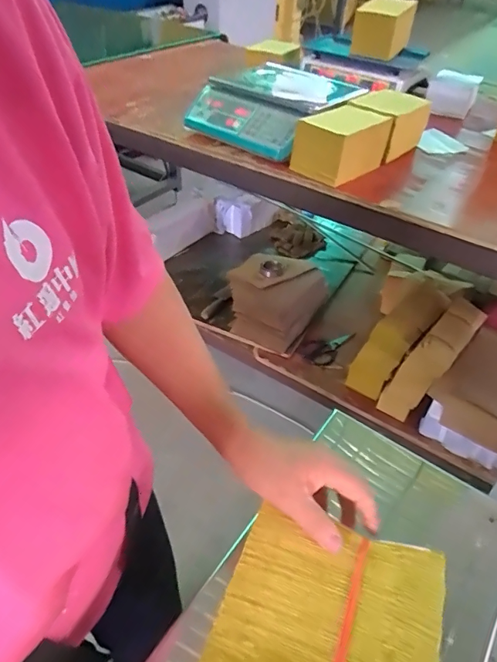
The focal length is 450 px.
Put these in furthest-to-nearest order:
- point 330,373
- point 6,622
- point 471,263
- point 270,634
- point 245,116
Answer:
point 330,373, point 245,116, point 471,263, point 270,634, point 6,622

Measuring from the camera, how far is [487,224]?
80.0 cm

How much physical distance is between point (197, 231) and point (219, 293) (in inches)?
21.59

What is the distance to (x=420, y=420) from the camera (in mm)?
1066

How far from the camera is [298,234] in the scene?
5.331 ft

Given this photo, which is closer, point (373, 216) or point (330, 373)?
point (373, 216)

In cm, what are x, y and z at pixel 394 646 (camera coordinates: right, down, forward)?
(10.7, 23.2, 32.6)

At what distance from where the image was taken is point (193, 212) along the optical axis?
170.7 cm

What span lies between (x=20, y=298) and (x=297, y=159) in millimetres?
755

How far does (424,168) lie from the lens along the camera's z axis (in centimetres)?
98.7

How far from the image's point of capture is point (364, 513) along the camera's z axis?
0.40 metres

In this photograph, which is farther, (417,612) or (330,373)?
(330,373)

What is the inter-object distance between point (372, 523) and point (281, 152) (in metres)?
0.71

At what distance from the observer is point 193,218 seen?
1.73m

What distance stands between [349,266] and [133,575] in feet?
4.10

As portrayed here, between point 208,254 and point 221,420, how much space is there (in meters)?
1.36

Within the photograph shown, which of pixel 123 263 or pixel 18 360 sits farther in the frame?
pixel 123 263

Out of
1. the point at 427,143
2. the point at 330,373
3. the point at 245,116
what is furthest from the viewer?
the point at 330,373

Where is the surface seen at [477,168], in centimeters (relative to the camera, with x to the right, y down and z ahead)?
(48.8, -34.6, 94.9)

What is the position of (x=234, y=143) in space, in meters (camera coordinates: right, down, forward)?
(-0.028, -0.394, 0.933)

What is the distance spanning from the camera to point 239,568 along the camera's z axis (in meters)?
0.36

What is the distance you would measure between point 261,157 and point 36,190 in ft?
2.41

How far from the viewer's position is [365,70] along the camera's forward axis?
1.13 metres
